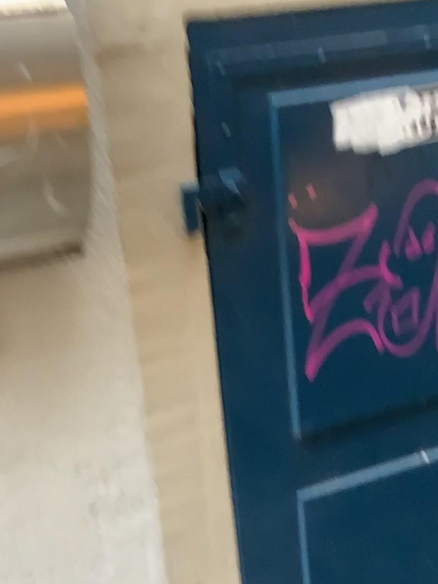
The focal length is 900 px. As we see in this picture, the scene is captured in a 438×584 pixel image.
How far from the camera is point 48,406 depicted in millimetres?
1145

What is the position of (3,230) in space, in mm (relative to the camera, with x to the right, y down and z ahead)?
(-242, -69, 1002)

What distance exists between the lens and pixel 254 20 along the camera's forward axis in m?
1.18

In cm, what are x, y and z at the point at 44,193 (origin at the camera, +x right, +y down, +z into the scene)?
(-19, -11, 99)

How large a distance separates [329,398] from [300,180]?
1.07 feet

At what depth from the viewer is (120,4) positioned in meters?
1.09

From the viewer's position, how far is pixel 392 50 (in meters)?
1.28

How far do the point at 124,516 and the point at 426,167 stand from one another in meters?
0.66

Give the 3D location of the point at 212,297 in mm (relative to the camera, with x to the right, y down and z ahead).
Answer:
(-9, 8, 1224)

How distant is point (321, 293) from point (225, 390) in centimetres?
19

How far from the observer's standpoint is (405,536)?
4.78 ft

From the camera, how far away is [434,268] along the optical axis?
4.51 feet

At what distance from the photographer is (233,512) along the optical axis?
1.31m

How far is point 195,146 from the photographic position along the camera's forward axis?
1169mm

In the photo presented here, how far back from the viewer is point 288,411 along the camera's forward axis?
131cm
